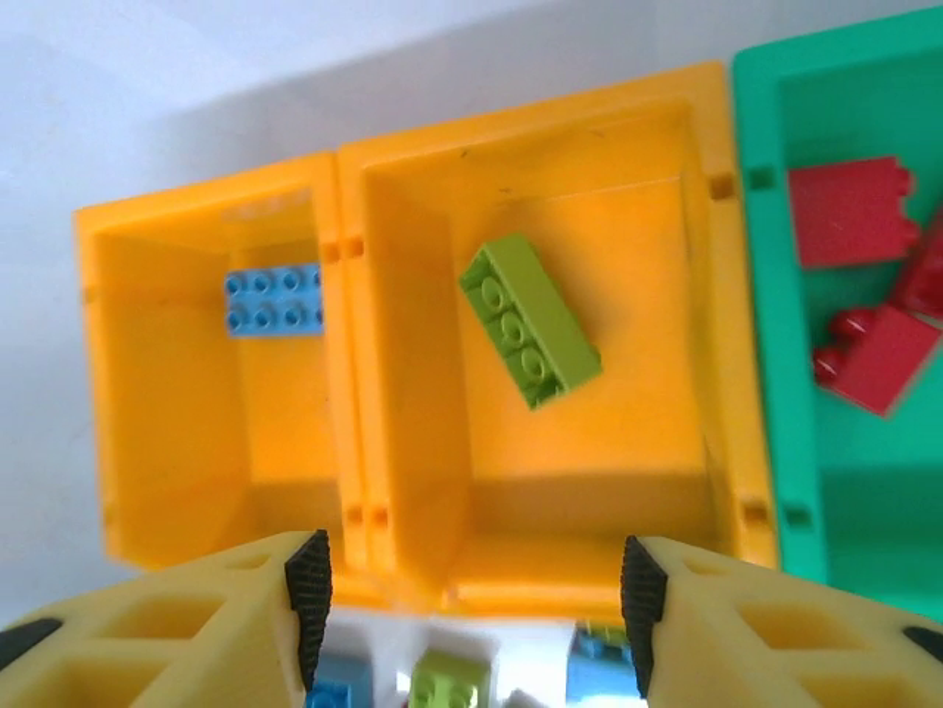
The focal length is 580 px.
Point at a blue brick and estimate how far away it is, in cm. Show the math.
Location: (270, 301)
Endpoints: (271, 269), (275, 335)
Size in pixels = √((275 - 271)² + (335 - 269)²) = 66 px
Physical size ≈ 3.1 cm
Depth = focal length × physical size / size in pixels = 580 × 3.1 / 66 = 27.2 cm
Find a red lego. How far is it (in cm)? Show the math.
Location: (849, 221)
Endpoints: (847, 162), (860, 263)
Size in pixels = √((860 - 847)² + (263 - 162)²) = 102 px
Physical size ≈ 3.3 cm
Depth = focal length × physical size / size in pixels = 580 × 3.3 / 102 = 18.8 cm
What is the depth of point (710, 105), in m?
0.156
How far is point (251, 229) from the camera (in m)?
0.243
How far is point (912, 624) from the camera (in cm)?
6.3
